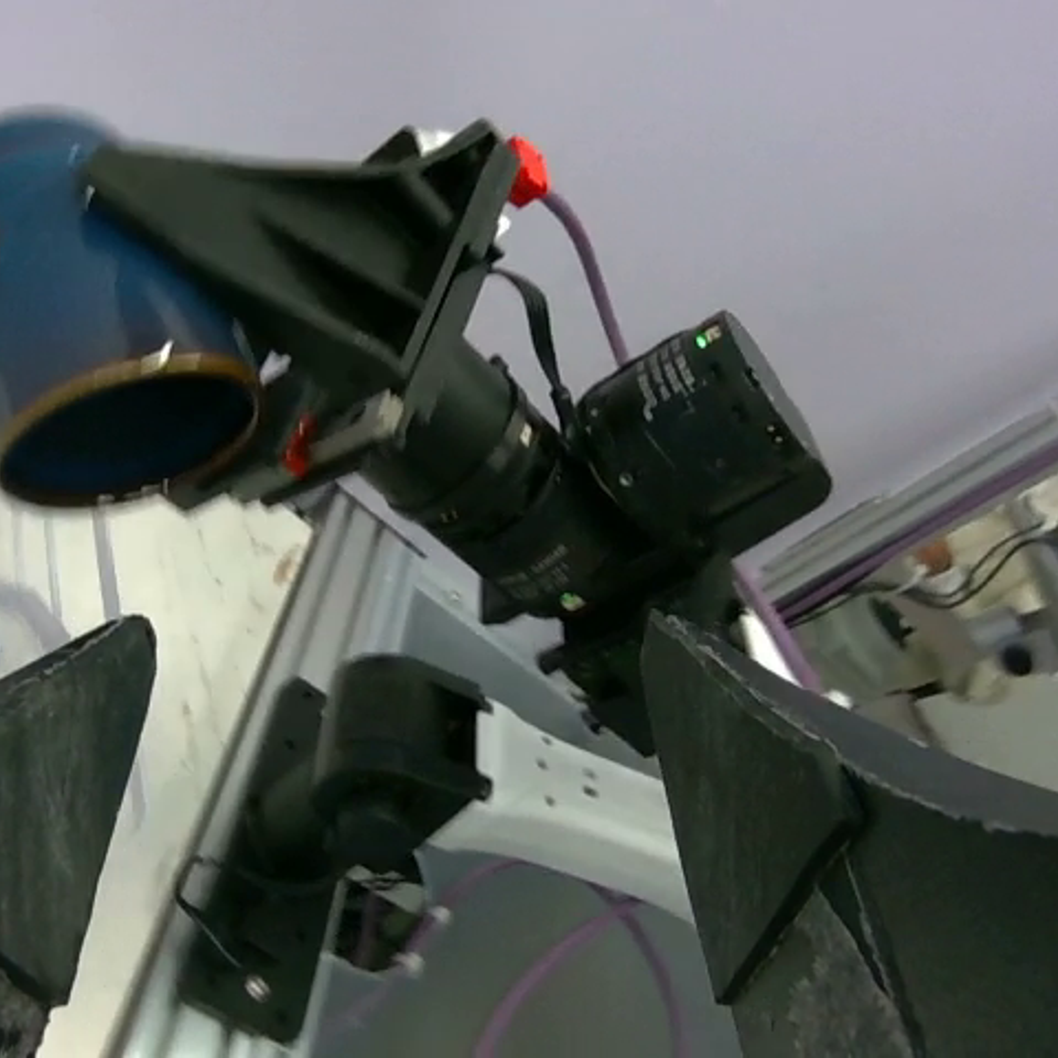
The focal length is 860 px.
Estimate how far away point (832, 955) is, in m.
0.079
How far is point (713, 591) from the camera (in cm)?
30.3
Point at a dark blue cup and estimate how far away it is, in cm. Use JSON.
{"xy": [106, 380], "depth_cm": 17.0}
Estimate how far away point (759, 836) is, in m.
0.097
